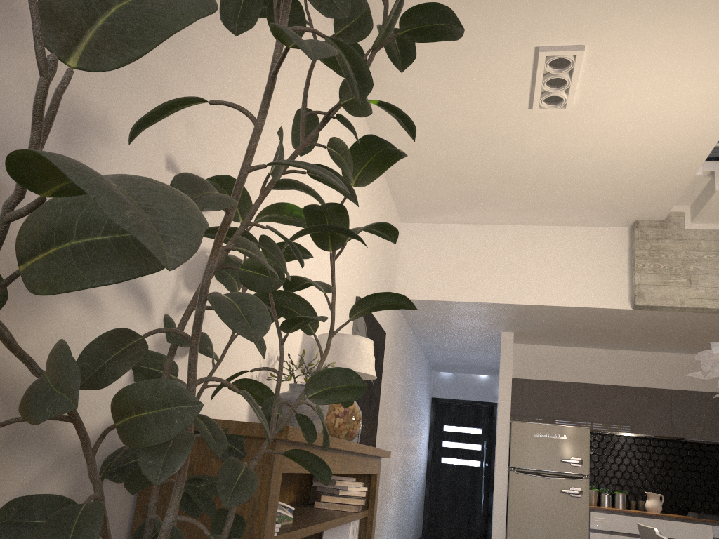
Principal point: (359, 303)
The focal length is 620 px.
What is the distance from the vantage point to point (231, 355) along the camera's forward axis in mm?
2463

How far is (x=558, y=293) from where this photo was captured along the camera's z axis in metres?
5.97

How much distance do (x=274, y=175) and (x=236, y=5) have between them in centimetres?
36

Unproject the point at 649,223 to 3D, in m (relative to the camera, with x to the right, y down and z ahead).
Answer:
(2.70, -0.75, 5.80)

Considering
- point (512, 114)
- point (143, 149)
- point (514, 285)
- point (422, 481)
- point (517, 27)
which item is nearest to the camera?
point (143, 149)

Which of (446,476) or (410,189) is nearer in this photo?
(410,189)

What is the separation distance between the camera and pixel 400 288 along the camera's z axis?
20.7 ft

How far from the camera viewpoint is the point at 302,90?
316cm

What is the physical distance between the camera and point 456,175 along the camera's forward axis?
5334 millimetres

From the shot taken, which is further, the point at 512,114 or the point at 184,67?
the point at 512,114

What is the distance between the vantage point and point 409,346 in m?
7.57

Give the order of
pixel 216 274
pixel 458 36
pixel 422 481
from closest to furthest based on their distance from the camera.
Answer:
pixel 458 36 < pixel 216 274 < pixel 422 481

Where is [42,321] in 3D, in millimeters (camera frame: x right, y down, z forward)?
(-729, 40, 1429)

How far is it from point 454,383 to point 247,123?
8551 mm

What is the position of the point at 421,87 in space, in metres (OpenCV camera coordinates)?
(0.41, -1.44, 4.15)

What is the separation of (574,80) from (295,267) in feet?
7.09

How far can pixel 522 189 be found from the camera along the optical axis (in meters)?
5.46

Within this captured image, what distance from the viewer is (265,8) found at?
164cm

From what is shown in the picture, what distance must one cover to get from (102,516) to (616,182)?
201 inches

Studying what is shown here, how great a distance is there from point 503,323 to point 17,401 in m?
5.93

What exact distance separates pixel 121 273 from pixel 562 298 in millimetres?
5736

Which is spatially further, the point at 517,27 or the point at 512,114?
the point at 512,114

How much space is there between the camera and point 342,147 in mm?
1594
